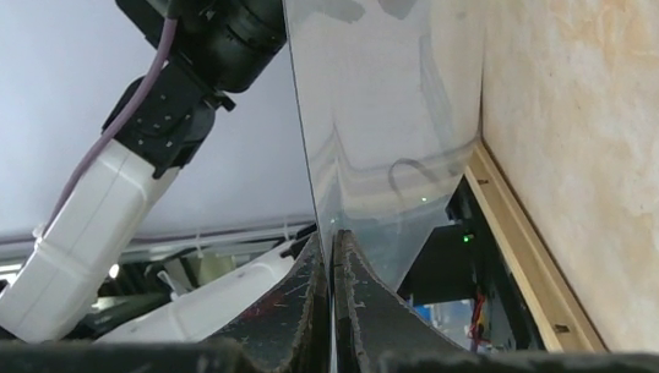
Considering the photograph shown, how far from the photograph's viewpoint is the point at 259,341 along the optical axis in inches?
2.96

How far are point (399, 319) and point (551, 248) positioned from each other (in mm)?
222

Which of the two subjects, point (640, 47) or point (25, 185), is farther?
point (25, 185)

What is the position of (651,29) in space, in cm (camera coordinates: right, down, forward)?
(9.9, -4.8, 15.7)

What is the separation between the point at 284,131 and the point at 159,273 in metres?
0.302

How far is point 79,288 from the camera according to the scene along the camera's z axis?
0.437 m

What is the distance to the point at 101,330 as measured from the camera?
49.8 cm

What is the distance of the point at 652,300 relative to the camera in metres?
0.181

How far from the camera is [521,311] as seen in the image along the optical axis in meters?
0.333

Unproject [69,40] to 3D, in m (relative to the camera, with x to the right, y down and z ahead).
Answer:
(-0.303, -0.170, 0.619)

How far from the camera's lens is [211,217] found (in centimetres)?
82.1

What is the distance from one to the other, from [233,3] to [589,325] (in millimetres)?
314

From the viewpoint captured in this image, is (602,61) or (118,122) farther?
(118,122)

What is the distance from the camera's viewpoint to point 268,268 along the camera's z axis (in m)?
0.429

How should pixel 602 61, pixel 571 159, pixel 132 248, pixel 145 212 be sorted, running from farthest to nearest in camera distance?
pixel 132 248
pixel 145 212
pixel 571 159
pixel 602 61

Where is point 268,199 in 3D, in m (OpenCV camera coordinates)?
(-0.090, 0.020, 0.801)

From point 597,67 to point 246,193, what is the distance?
2.088 ft

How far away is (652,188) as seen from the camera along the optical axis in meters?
0.170

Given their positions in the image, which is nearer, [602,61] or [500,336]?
[602,61]

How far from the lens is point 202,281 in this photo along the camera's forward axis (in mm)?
871

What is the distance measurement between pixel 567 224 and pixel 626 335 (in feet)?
0.199

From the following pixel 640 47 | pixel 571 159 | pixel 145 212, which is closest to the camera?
pixel 640 47

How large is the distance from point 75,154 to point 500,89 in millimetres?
611
